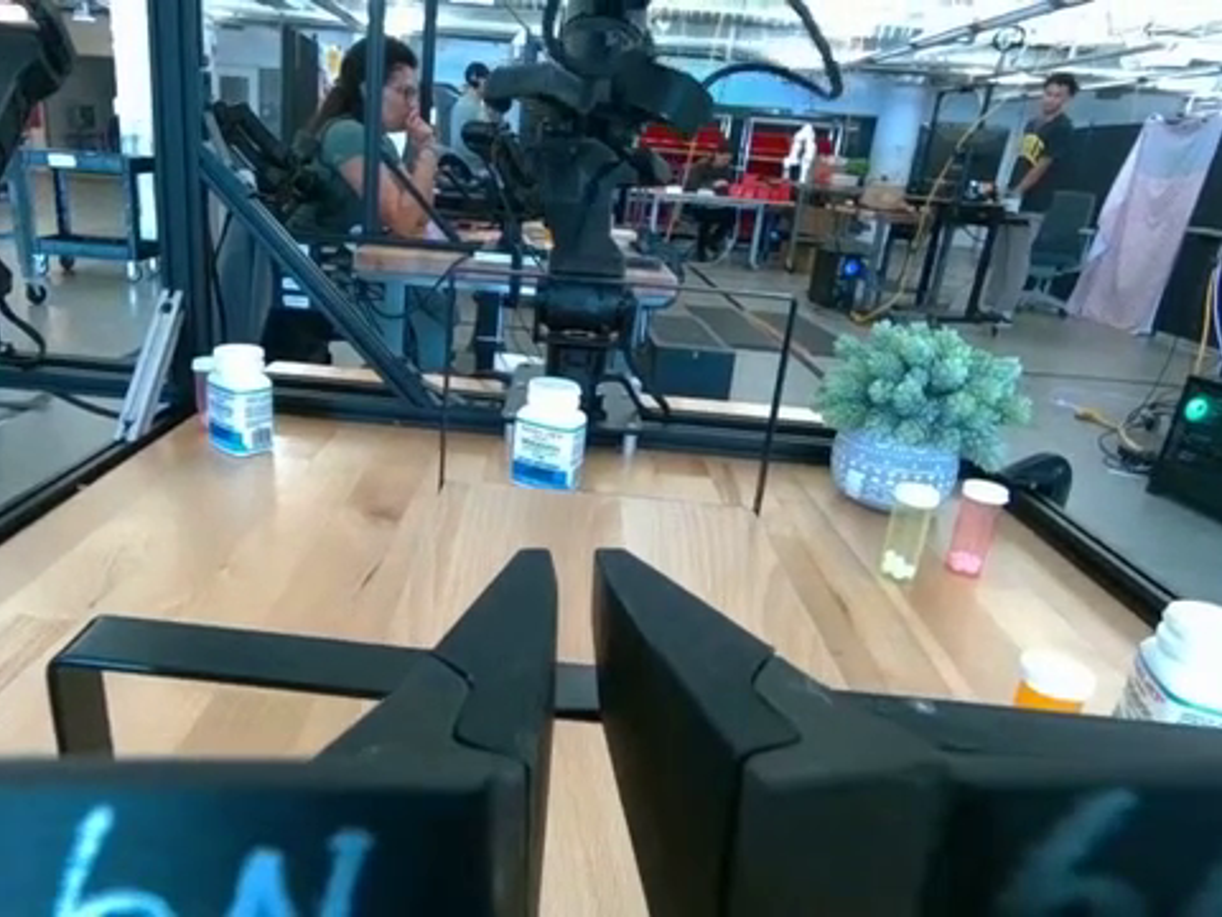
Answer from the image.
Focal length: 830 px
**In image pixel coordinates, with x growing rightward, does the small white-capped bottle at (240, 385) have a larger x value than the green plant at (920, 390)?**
no

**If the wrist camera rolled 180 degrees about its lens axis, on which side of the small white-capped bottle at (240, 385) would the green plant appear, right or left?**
left

